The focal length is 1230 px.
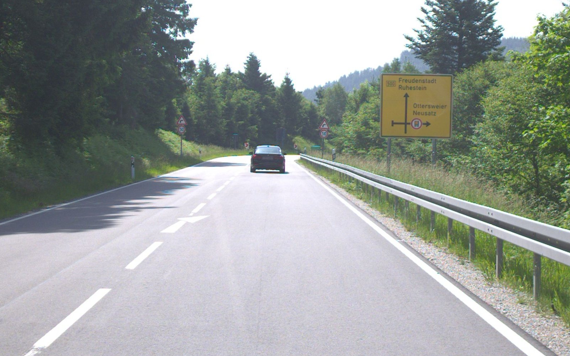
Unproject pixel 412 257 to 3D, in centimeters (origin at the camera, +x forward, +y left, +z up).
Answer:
(1621, -169, -104)

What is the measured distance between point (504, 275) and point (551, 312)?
110 inches

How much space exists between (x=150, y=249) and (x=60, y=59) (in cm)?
2786

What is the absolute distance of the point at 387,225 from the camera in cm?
2251

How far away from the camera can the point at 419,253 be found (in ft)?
55.3

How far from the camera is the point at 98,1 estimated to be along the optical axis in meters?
45.6

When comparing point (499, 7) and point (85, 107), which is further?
point (499, 7)

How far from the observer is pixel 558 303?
38.2ft

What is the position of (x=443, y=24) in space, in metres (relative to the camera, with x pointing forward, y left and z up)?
(73.74, -9.58, 9.19)

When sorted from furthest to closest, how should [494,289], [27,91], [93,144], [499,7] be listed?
[499,7] > [93,144] > [27,91] > [494,289]

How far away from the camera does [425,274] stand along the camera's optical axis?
46.5 feet

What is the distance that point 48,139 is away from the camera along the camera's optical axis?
4675 cm

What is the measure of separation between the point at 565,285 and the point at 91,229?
10.9 m

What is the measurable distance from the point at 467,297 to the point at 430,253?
5103 millimetres

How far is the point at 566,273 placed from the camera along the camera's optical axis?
12347 millimetres

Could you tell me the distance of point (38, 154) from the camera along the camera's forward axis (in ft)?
138

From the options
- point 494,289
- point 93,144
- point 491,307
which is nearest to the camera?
point 491,307

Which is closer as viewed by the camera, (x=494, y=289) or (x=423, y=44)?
(x=494, y=289)

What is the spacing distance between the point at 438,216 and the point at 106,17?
27.9m

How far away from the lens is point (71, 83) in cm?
4532

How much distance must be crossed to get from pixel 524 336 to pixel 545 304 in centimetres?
180

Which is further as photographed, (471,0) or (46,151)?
(471,0)

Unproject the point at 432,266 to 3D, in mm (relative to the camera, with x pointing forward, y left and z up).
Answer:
(15160, -1821, -1085)
